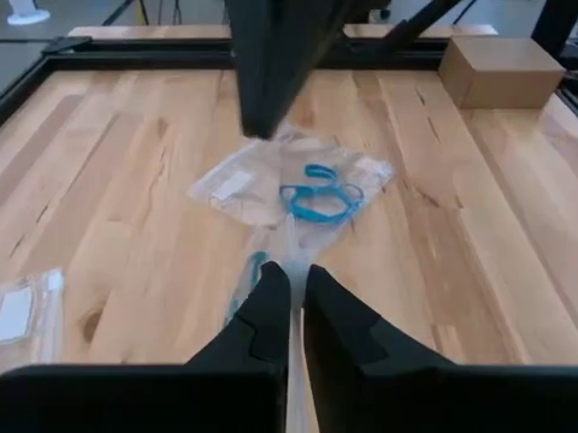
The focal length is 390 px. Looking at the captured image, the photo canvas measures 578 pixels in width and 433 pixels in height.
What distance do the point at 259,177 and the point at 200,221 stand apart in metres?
0.083

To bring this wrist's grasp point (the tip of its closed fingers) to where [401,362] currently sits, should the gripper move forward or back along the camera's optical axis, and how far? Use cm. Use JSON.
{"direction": "back", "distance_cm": 5.0}

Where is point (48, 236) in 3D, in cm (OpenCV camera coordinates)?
(-22.2, 1.8, 34.3)

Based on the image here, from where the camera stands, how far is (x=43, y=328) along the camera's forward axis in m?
0.276

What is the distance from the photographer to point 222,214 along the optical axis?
36.9 centimetres

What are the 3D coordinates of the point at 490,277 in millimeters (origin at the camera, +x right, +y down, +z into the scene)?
(162, 49, 326)

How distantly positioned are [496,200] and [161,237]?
320 millimetres

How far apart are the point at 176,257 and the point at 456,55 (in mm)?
447

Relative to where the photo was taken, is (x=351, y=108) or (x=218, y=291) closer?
(x=218, y=291)

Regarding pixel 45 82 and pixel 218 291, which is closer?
pixel 218 291

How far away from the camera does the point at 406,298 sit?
12.18 inches

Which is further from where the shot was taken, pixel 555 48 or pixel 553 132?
pixel 555 48

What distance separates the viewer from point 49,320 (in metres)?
0.281

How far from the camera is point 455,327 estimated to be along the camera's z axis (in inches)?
11.54

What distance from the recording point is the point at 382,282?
32.0 centimetres

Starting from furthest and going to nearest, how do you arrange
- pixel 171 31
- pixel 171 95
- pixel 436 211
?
pixel 171 31 → pixel 171 95 → pixel 436 211

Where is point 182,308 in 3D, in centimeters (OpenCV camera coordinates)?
(-8.3, 7.1, 29.6)

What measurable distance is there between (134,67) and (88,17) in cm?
290.8

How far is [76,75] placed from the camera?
1.875ft

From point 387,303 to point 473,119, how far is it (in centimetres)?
30.3

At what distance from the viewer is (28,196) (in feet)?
1.250

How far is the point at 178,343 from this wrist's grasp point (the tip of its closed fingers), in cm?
19.8

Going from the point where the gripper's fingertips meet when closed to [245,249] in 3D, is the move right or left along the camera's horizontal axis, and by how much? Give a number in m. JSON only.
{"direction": "left", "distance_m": 0.041}

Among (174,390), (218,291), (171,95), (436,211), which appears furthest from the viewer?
(171,95)

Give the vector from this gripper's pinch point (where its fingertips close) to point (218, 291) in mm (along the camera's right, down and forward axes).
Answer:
(-59, 40, 198)

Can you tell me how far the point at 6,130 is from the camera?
18.41 inches

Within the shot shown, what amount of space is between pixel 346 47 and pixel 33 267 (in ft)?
1.658
